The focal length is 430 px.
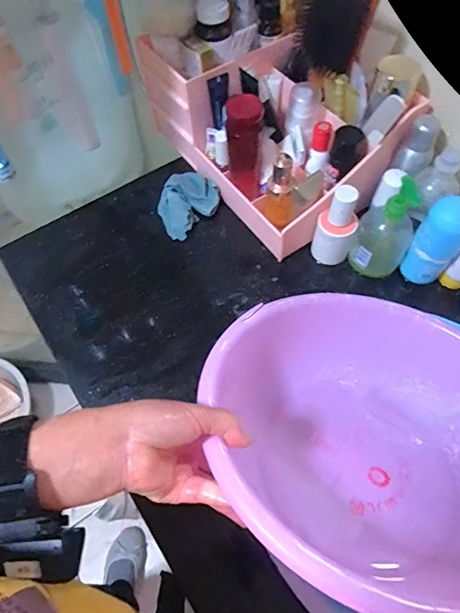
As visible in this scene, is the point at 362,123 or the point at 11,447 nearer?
the point at 11,447

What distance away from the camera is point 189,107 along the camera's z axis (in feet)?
1.908

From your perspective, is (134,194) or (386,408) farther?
(134,194)

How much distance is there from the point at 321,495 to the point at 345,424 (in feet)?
0.317

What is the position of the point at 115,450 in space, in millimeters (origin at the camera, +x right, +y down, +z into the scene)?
(-77, 97, 286)

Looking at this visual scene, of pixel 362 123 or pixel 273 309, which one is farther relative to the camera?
pixel 362 123

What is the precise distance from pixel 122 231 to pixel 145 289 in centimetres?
10.4

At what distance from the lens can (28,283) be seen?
0.594 m

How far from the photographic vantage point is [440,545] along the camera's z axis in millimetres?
392

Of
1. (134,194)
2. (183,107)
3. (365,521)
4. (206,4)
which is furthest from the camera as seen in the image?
(134,194)

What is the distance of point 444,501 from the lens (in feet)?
1.405

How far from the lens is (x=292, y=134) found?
0.571 metres

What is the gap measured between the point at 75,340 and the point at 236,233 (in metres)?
0.269

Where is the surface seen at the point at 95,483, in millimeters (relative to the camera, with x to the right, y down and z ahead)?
(-88, 117, 281)

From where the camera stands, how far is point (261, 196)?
0.595 metres

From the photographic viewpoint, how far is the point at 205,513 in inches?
21.46

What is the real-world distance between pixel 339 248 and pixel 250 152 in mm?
174

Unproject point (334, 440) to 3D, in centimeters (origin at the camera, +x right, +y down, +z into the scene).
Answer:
(11.5, 14.8, 47.0)

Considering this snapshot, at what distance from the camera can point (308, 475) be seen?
0.431 metres

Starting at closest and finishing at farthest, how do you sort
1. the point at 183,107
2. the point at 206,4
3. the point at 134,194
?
the point at 206,4 < the point at 183,107 < the point at 134,194

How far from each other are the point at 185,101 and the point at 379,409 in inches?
18.74

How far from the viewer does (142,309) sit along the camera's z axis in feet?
1.915

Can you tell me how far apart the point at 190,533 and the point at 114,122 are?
1358 millimetres
